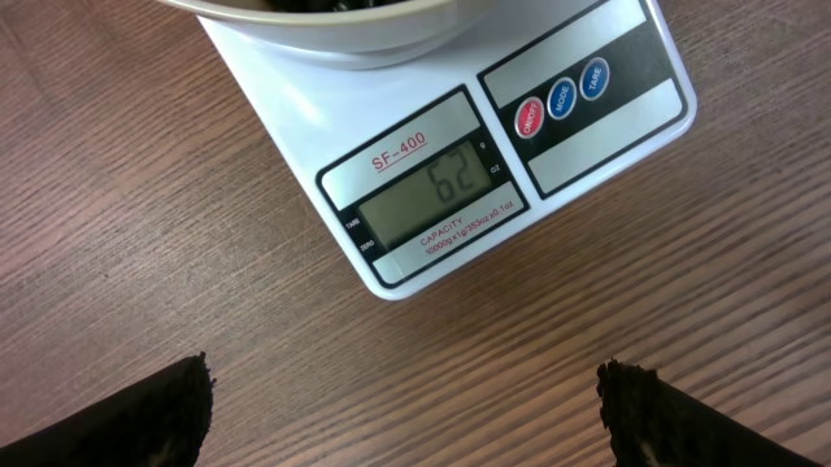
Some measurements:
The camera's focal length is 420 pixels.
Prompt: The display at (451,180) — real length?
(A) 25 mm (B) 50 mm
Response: B

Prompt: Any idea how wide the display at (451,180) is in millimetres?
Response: 20 mm

